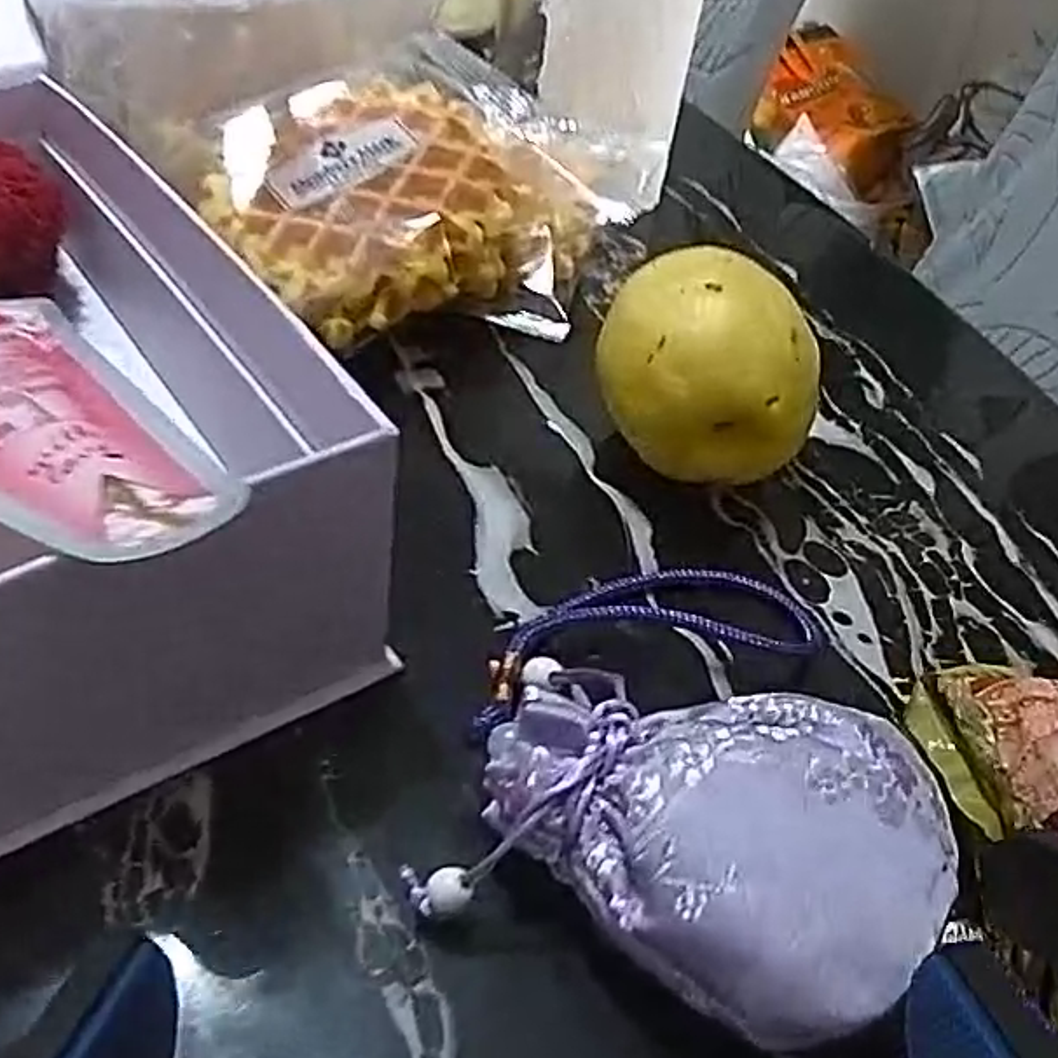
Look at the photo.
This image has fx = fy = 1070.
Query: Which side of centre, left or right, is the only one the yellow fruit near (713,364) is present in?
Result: right
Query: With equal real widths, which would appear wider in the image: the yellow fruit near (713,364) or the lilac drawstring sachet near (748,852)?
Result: the lilac drawstring sachet
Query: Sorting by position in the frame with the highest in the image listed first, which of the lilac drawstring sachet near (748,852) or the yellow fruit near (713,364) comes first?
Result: the yellow fruit
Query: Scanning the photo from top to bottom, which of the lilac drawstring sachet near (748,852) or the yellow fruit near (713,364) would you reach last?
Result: the lilac drawstring sachet
